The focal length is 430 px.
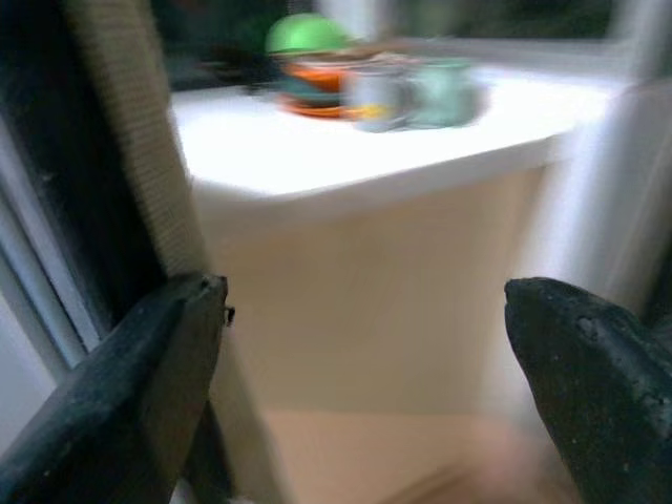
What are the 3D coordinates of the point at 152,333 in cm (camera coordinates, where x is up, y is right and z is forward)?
(-1.4, -3.0, 6.9)

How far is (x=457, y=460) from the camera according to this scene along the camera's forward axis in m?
0.920

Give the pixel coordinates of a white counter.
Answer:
[347, 135]

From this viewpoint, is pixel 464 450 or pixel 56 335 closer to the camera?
pixel 56 335

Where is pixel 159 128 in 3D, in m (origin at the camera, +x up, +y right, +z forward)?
(0.025, -0.037, 0.088)

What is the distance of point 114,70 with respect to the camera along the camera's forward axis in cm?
7.7

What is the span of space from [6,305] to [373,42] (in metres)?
0.926

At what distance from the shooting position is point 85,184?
79 mm

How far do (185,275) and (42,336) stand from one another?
1.62 inches

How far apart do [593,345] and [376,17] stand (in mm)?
1009

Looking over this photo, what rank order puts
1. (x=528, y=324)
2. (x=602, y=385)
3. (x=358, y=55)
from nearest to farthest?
(x=602, y=385)
(x=528, y=324)
(x=358, y=55)

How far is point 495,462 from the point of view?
0.932 m

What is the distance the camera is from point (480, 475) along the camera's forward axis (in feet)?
3.073

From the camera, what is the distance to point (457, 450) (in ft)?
2.923

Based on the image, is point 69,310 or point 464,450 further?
point 464,450

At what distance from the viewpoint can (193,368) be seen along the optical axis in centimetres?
7.9

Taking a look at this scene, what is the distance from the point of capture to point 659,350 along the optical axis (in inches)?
2.56

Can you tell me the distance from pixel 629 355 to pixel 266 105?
2.609 ft
